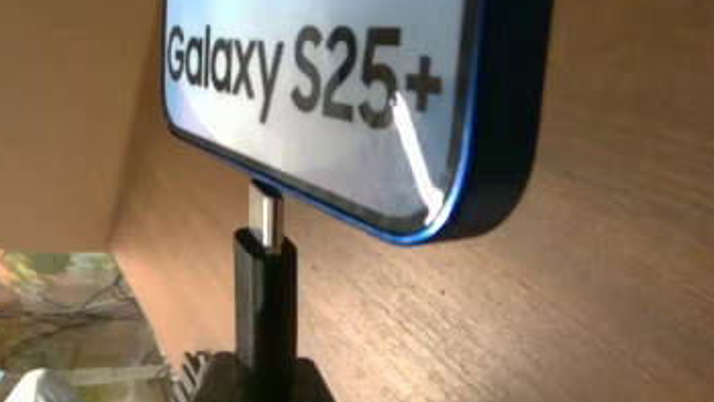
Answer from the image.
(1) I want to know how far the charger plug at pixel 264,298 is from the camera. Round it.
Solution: Somewhere near 4 in.
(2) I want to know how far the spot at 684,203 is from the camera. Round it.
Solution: Somewhere near 12 in.
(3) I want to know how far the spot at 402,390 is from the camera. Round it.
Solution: Somewhere near 17 in.
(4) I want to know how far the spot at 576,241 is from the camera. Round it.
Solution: Somewhere near 13 in.
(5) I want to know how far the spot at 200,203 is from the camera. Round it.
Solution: Somewhere near 27 in.
